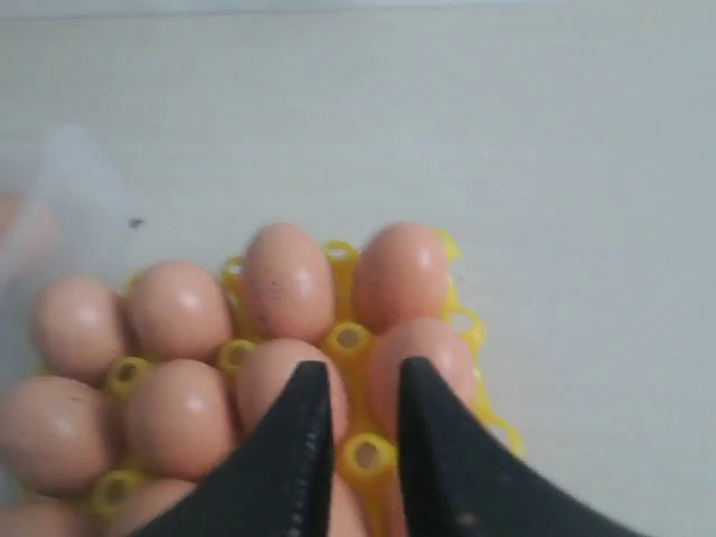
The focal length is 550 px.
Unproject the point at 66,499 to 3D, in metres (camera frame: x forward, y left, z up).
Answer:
(0.203, 0.106, -0.092)

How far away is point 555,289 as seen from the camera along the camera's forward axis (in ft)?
0.95

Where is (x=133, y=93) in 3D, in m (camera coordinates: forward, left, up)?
(0.428, 0.172, 0.119)

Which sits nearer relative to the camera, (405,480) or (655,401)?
(405,480)

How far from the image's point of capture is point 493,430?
0.21 meters

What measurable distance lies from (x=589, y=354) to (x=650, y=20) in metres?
0.29

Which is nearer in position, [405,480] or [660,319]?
[405,480]

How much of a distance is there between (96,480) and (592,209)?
280 mm

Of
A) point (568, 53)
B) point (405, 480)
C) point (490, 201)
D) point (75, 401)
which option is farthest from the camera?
point (568, 53)

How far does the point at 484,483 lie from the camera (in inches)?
2.81

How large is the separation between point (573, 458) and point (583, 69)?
10.72 inches

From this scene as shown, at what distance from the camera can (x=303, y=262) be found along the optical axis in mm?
227

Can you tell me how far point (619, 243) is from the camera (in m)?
0.30

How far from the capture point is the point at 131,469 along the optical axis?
0.688ft

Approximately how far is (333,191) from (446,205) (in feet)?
0.23

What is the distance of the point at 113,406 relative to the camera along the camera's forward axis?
0.720 ft

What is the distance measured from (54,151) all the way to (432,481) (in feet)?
0.92

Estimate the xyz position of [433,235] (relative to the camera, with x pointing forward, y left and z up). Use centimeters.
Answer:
(23.3, -3.2, 0.5)

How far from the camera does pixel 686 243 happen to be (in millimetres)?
300

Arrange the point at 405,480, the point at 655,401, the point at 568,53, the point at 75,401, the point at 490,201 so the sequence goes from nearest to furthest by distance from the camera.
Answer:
the point at 405,480, the point at 75,401, the point at 655,401, the point at 490,201, the point at 568,53

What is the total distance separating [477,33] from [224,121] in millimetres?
206

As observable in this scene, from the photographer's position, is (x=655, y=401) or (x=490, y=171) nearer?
(x=655, y=401)

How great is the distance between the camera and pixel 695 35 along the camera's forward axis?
40.5 centimetres
